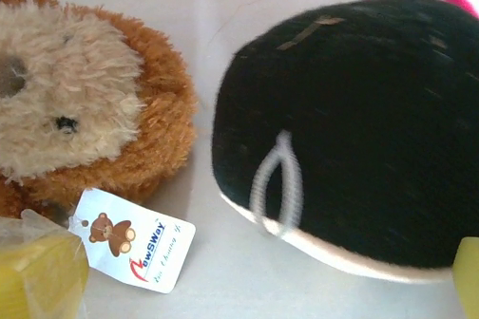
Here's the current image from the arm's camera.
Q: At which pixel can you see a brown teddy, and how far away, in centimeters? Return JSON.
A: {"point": [59, 124], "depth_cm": 15.5}
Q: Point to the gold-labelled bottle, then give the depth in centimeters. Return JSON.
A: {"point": null, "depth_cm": null}
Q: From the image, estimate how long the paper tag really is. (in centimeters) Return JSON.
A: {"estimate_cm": 5.4}
